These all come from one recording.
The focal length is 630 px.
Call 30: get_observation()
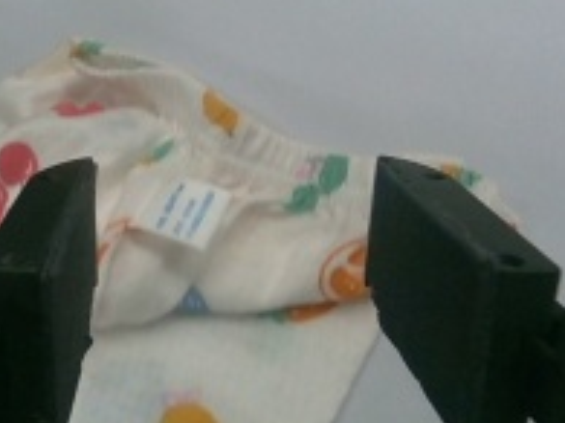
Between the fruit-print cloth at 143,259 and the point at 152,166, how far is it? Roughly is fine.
0.04 m.
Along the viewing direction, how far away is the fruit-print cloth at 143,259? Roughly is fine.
0.19 m.
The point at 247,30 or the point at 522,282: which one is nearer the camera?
The point at 522,282.
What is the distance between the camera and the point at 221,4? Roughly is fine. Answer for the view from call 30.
0.29 m.
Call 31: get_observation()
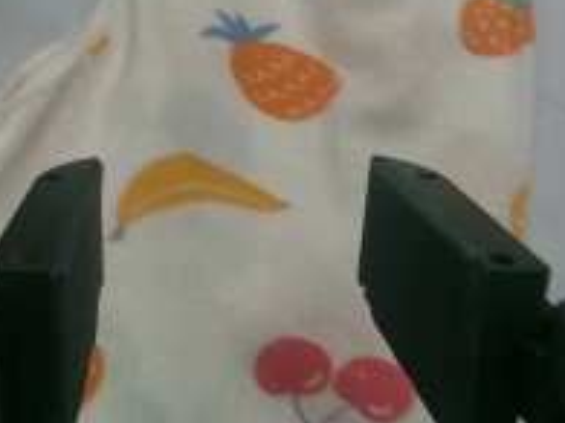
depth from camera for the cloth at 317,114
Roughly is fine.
0.19 m.
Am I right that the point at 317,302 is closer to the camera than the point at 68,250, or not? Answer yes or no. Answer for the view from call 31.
No.
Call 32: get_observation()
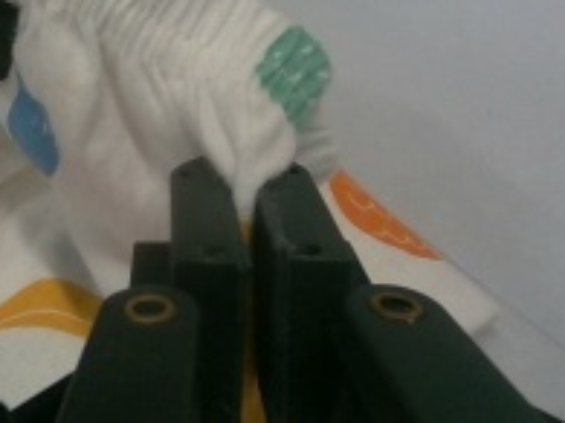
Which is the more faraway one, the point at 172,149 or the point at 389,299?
The point at 172,149.
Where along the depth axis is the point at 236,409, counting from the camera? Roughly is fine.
0.08 m.
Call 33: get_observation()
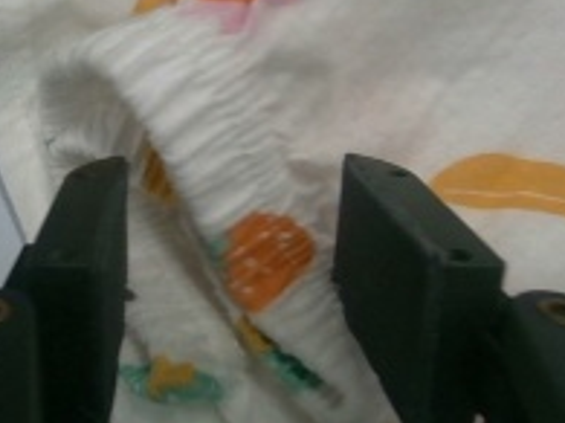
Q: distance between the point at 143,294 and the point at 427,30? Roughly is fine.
0.08 m.
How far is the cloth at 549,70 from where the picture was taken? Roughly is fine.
0.13 m.
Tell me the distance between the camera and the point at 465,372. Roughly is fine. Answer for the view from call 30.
0.08 m.
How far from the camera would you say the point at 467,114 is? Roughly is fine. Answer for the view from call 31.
0.19 m.
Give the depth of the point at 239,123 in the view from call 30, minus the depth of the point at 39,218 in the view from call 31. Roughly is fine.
0.15 m.
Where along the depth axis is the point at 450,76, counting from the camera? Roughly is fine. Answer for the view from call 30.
0.26 m.
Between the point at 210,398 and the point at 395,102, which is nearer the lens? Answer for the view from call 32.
The point at 210,398.
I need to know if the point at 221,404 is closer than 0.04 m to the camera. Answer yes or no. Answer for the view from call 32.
No.
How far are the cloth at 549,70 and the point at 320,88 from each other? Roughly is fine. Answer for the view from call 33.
0.05 m.
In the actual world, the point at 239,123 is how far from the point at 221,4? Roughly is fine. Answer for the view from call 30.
0.09 m.
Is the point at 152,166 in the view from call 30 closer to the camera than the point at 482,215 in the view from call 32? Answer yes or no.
No.
